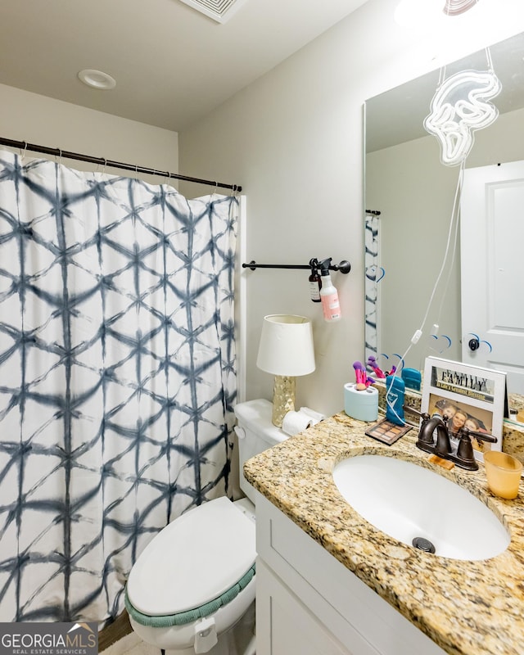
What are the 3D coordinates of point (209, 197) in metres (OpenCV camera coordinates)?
(-0.26, -0.65, 1.58)

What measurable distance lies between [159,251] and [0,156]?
2.00 feet

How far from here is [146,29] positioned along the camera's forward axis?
4.22 ft

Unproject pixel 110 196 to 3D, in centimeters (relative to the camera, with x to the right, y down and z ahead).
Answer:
(-62, -54, 130)

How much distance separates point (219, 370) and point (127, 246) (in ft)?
2.44

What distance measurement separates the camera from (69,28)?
129 centimetres

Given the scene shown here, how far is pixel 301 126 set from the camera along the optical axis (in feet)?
4.50

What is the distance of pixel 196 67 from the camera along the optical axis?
1.52 metres

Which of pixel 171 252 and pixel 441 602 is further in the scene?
pixel 171 252

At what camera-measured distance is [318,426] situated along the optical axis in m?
1.07

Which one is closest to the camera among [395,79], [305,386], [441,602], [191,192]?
[441,602]

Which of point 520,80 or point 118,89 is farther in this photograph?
point 118,89

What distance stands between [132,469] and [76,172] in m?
1.28

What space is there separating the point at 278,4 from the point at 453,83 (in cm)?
71

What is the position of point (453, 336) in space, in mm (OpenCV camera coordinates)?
(598, 29, 992)

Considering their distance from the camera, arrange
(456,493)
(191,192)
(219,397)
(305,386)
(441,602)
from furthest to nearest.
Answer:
1. (191,192)
2. (219,397)
3. (305,386)
4. (456,493)
5. (441,602)

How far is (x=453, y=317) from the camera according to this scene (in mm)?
994

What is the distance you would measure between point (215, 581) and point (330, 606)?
1.86 feet

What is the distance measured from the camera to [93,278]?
1292mm

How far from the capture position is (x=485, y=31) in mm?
884

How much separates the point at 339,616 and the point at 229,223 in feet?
5.15

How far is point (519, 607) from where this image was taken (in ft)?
1.59

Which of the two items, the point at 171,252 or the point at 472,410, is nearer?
the point at 472,410
